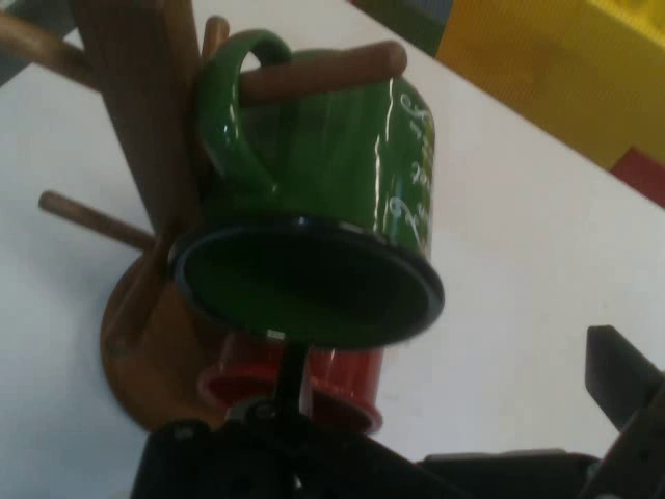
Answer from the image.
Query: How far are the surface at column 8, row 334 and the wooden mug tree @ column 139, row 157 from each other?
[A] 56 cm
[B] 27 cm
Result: B
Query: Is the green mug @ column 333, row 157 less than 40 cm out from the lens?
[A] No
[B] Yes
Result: B
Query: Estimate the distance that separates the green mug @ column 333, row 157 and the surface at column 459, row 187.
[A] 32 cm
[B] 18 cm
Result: A
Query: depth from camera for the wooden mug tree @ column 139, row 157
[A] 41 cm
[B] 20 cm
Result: B
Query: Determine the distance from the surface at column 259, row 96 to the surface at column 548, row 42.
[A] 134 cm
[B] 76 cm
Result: B
